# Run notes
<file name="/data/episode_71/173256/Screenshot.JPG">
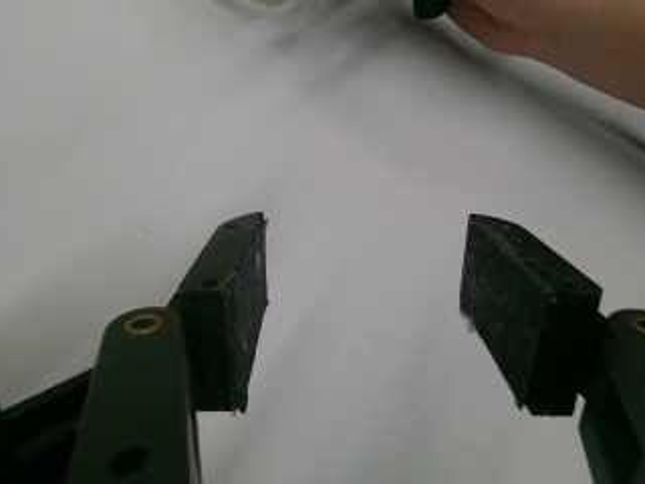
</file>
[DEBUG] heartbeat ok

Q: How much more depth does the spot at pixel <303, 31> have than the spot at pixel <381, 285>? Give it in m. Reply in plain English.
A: Roughly 0.07 m farther from the camera.
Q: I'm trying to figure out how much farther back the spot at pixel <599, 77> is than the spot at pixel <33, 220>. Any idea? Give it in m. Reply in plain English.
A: 0.11 m behind.
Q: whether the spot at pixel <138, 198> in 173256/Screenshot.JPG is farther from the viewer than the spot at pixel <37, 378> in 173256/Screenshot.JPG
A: Yes.
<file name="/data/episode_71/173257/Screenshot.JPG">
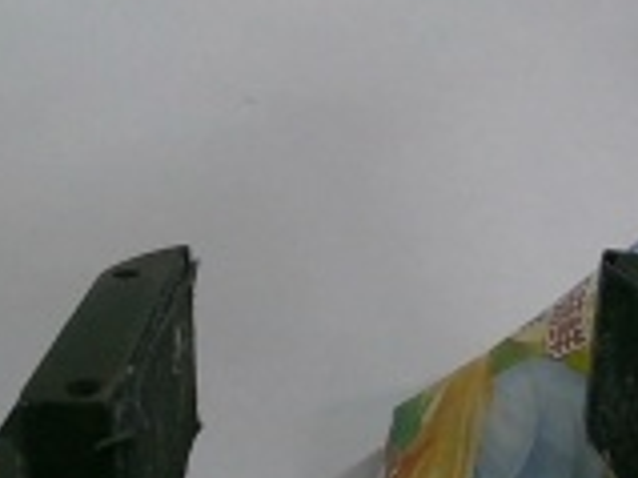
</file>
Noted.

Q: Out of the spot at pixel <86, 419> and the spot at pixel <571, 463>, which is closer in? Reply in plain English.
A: The spot at pixel <86, 419> is closer.
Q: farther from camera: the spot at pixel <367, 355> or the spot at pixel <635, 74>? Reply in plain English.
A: The spot at pixel <635, 74> is more distant.
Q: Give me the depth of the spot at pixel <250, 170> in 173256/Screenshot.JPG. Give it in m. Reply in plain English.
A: The depth is 0.22 m.
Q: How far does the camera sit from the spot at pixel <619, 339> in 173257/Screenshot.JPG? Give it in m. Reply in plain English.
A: Maybe 0.10 m.
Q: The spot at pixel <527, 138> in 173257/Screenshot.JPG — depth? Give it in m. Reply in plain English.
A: Around 0.28 m.
